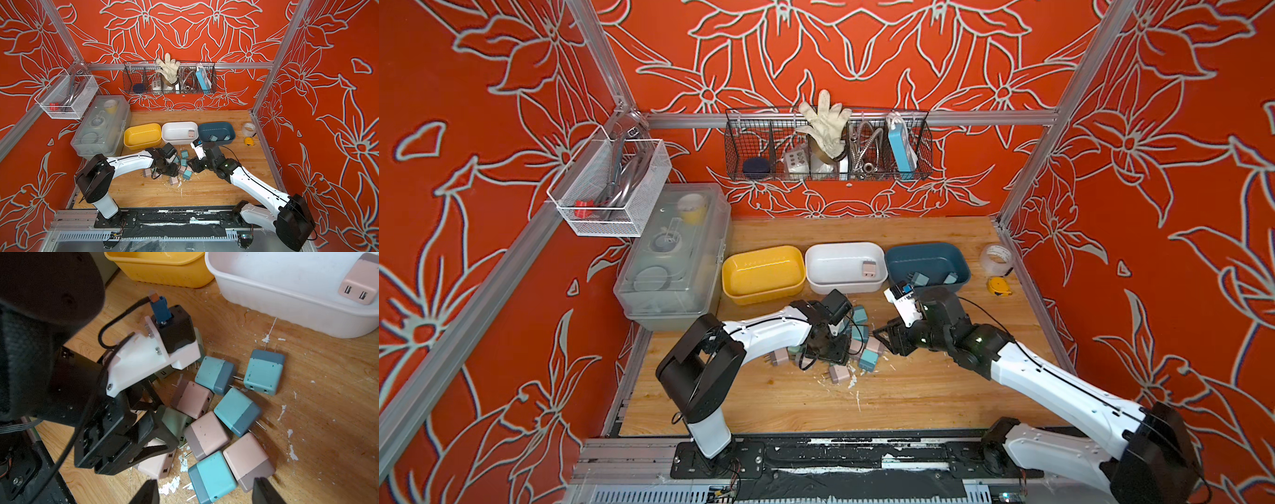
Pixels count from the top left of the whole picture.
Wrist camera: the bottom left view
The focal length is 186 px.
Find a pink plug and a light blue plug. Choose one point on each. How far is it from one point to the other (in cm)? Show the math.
Pink plug: at (246, 461), depth ≈ 19.9 cm
Light blue plug: at (214, 477), depth ≈ 20.4 cm
Difference across the image ≈ 3.9 cm
Depth difference = 20.4 - 19.9 = 0.5 cm
Distance = sqrt(difference across the image^2 + depth difference^2) = sqrt(3.9^2 + 0.5^2) = 3.9 cm
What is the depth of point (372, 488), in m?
0.181
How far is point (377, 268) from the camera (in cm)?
22.0
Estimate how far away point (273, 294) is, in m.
0.216
